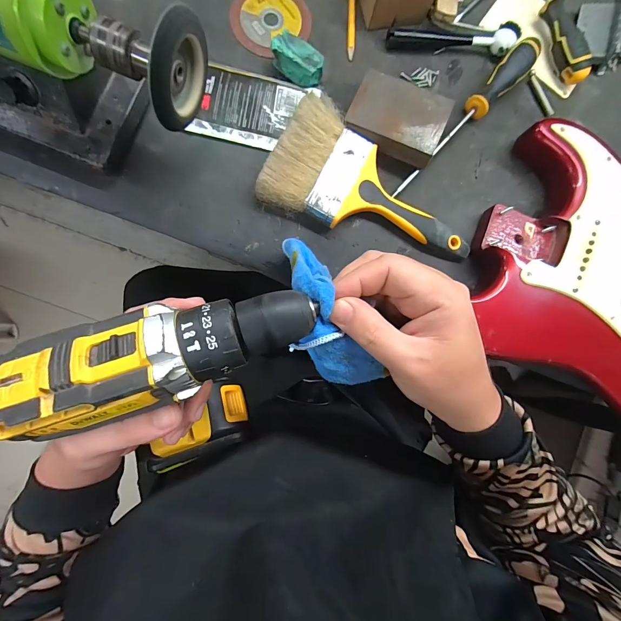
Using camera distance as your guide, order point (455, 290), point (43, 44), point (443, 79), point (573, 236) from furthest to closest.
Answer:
point (443, 79), point (573, 236), point (43, 44), point (455, 290)

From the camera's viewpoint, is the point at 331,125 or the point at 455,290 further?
the point at 331,125

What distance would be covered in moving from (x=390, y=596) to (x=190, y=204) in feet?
1.230

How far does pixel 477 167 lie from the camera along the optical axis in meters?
0.373

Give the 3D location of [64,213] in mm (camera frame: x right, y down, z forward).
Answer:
(-799, -315, 1026)

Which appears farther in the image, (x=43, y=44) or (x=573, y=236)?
(x=573, y=236)

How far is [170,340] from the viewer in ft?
0.585

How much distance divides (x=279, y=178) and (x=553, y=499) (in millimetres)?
381

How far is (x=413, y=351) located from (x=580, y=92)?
0.448 metres

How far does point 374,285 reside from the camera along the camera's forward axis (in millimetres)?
209

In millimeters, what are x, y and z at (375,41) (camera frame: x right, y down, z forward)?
(76, -314, 370)

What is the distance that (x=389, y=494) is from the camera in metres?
0.292

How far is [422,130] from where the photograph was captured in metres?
0.330

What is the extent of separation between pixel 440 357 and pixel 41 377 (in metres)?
0.231

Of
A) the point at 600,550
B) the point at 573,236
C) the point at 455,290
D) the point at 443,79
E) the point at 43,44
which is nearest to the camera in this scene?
the point at 455,290

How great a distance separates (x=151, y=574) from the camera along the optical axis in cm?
22.2

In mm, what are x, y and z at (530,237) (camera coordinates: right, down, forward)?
(240, -79, 344)

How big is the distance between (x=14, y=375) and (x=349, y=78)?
0.413 metres

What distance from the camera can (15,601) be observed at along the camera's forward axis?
0.259 meters

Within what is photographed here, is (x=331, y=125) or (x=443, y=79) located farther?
(x=443, y=79)

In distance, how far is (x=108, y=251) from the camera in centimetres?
102.0

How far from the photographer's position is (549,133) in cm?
33.9

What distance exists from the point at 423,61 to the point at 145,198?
35.8 cm
